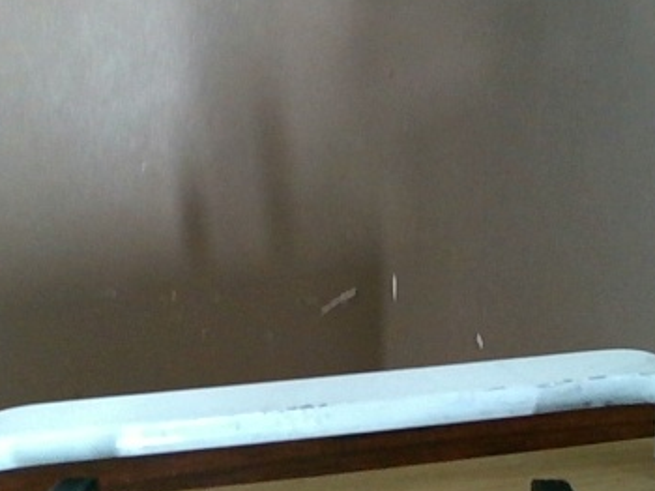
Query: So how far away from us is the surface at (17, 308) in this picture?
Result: around 298 mm
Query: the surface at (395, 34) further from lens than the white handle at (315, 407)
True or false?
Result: true
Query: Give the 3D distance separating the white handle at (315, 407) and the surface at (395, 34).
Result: around 167 mm
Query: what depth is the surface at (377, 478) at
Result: around 177 mm
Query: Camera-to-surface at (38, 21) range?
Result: around 259 mm
